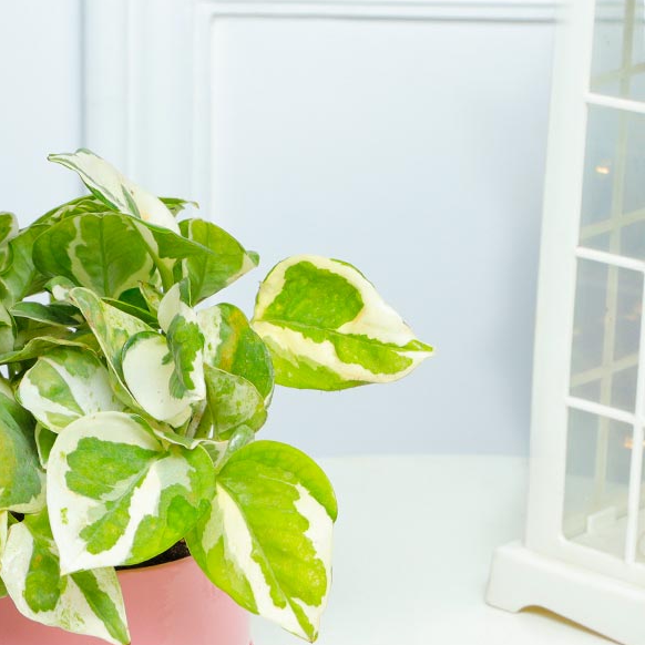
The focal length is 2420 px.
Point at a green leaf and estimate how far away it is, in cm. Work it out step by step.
Pixel: (269, 534)
Opposite edges: (257, 441), (288, 631)
Size in pixels = √((288 - 257)² + (631 - 441)²) = 193 px
True size ≈ 7.0 cm
Distance = focal length · true size / size in pixels = 2420 · 7.0 / 193 = 87.8 cm
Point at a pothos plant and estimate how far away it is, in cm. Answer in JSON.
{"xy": [59, 401], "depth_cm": 90.7}
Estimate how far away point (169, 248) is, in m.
0.945
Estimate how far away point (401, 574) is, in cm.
116.8
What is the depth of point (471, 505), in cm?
126.3
